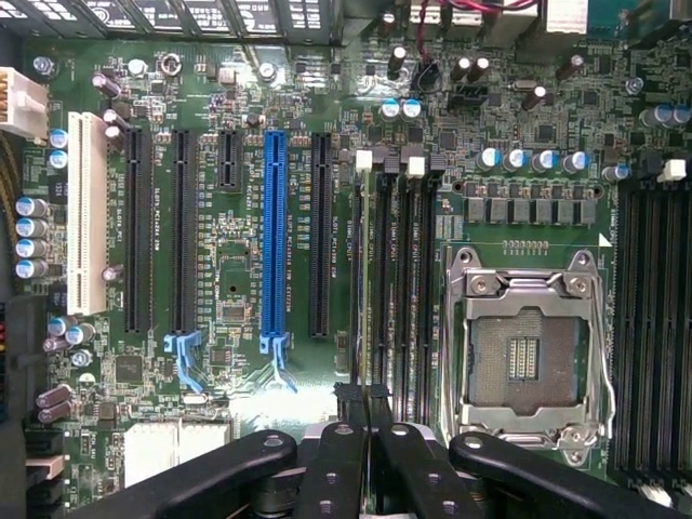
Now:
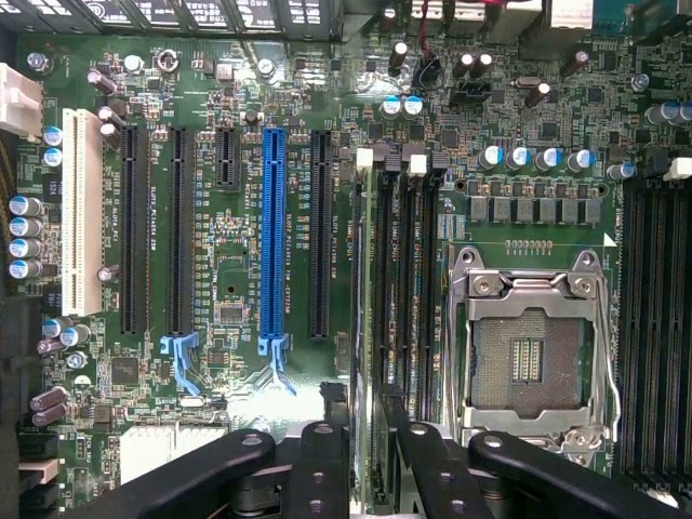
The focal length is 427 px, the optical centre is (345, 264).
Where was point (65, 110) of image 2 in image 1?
[70, 113]
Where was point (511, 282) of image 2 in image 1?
[508, 282]
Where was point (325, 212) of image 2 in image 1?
[326, 213]
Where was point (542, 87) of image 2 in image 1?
[538, 90]
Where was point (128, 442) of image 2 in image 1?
[132, 439]
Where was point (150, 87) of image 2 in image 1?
[154, 90]
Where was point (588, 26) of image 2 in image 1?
[583, 31]
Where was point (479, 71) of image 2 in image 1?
[476, 75]
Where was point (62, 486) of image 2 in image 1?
[67, 481]
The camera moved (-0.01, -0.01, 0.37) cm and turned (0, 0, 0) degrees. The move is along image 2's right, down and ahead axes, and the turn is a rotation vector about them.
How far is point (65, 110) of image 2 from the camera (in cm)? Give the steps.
In image 1: (70, 113)
Lens distortion: small
With the camera's turn undone = (70, 113) rotated by (0, 0, 0) degrees = (70, 113)
Parallax in x = 70 − 65 = 5 px, too small to triangulate
Depth by eye ≈ 17.3 cm
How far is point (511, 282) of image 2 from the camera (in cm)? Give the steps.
In image 1: (508, 282)
Lens distortion: small
With the camera's turn undone = (508, 282) rotated by (0, 0, 0) degrees = (508, 282)
Parallax in x = 508 − 511 = -3 px, too small to triangulate
Depth by eye ≈ 19.2 cm
